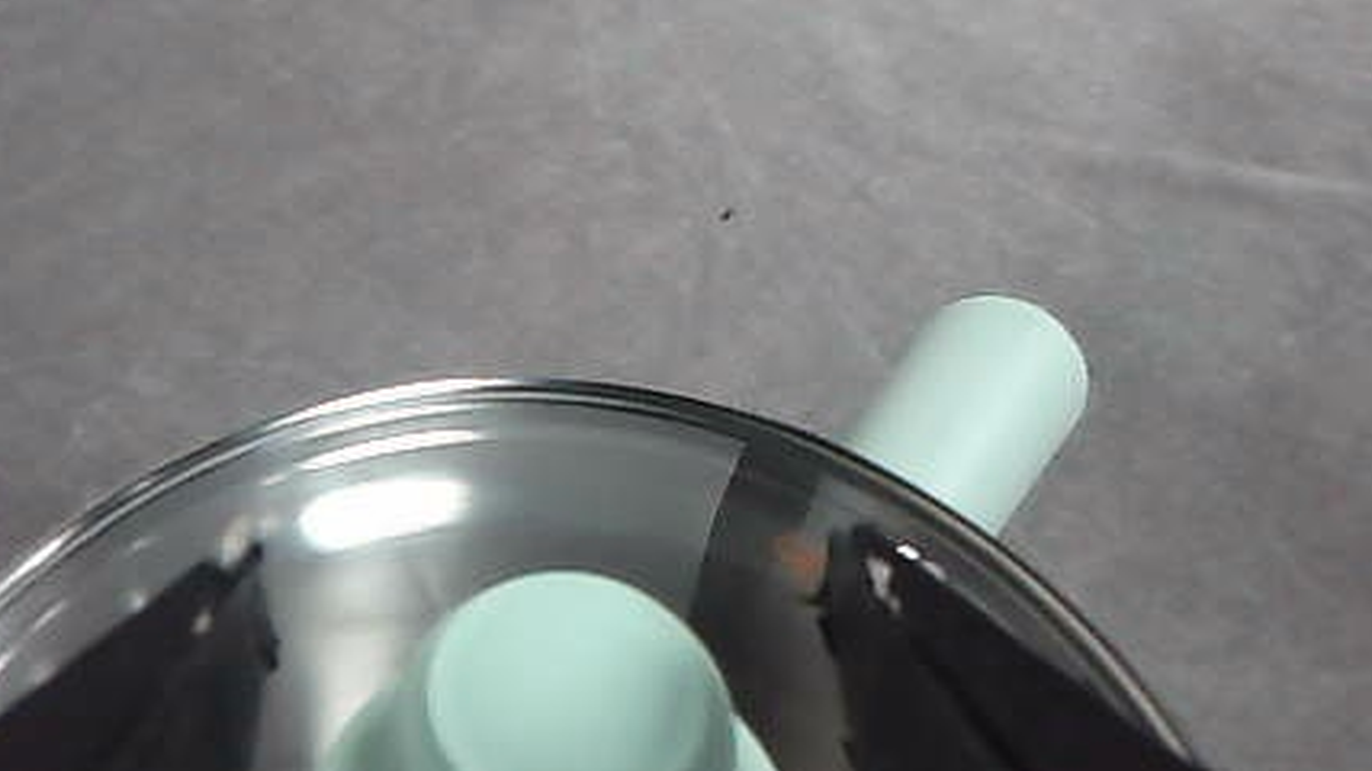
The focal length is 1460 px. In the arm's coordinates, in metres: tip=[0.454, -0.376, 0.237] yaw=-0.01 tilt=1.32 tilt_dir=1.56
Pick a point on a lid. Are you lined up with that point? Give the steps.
Lid: at (390, 502)
Going straight down, the gripper lands at: (560, 694)
Error right in the image ≈ -0.025 m
Error up in the image ≈ 0.066 m
Image right, in the arm's axes = (cos(yaw), sin(yaw)) = (cos(-0.01), sin(-0.01)) = (1.000, -0.010)
Image up, in the arm's axes = (-sin(yaw), cos(yaw)) = (0.010, 1.000)
Move = error right × image right + error up × image up = -0.025 × (1.000, -0.010) + 0.066 × (0.010, 1.000) = (-0.024, 0.066) m
Target = tip + move = (0.454, -0.376) + (-0.024, 0.066) = (0.430, -0.310) m
Distance to move = √((-0.024)² + 0.066²) = 0.070 m
Lined up (within 0.02 m)? 0.070 ≥ 0.02, so no
